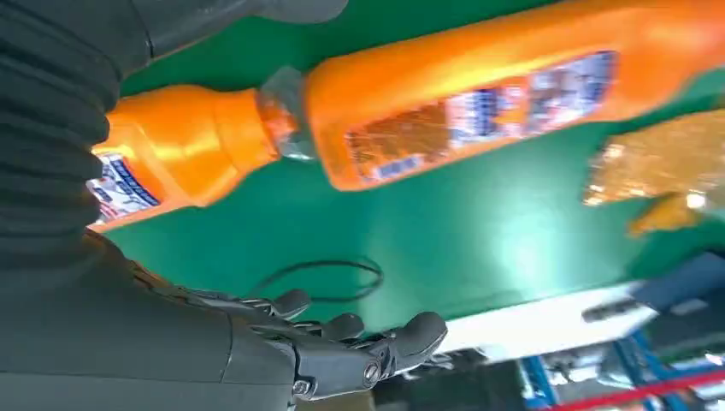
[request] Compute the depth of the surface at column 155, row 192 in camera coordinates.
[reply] roughly 249 mm
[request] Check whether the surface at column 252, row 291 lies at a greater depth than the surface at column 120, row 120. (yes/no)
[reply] yes
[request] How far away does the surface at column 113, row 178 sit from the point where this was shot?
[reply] roughly 239 mm
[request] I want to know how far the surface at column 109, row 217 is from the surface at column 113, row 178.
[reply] roughly 39 mm
